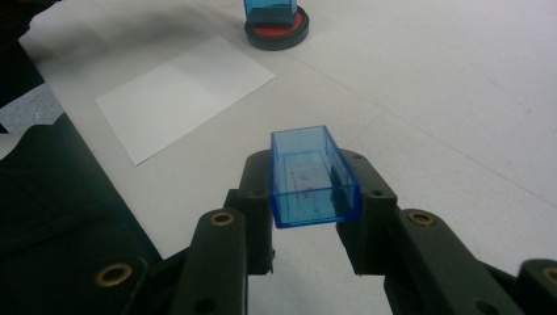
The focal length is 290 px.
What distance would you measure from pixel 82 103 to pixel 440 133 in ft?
1.073

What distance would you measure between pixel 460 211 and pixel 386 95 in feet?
0.364

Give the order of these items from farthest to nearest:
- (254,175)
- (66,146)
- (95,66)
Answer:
(95,66) > (66,146) > (254,175)

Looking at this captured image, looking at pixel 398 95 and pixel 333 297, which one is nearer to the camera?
pixel 333 297

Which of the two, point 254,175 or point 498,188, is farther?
point 498,188

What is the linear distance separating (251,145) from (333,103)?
0.080m

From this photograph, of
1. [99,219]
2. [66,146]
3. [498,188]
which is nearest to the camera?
[498,188]

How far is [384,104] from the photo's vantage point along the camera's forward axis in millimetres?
240

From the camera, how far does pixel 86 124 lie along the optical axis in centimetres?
26.4

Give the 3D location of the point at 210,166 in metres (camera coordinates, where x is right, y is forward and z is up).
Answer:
(-0.052, 0.223, -0.007)

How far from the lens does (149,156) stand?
0.235 m

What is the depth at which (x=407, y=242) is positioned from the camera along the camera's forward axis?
65mm

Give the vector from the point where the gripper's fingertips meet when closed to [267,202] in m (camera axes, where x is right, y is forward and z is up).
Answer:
(-0.012, -0.035, -0.006)

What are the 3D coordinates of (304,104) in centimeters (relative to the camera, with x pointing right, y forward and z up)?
(2.3, 24.9, 4.6)

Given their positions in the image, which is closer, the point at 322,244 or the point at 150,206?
the point at 322,244

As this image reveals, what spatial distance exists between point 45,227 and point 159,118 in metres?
0.119

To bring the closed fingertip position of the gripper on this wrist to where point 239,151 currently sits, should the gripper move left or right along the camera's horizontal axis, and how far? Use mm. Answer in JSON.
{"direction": "left", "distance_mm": 39}

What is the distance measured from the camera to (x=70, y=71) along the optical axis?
0.312 meters

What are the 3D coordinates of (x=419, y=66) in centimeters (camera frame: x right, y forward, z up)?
(13.1, 26.2, 8.4)

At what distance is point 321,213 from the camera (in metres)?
0.078

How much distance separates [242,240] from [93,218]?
19.9cm

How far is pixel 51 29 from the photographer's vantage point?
0.365 meters

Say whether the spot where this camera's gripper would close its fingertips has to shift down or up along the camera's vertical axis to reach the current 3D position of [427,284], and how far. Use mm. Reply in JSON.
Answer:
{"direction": "down", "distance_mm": 18}

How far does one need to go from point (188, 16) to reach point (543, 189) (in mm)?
382

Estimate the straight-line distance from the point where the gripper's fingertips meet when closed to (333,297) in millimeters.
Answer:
93

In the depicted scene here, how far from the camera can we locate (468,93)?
23.7 centimetres

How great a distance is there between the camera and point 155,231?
197 millimetres
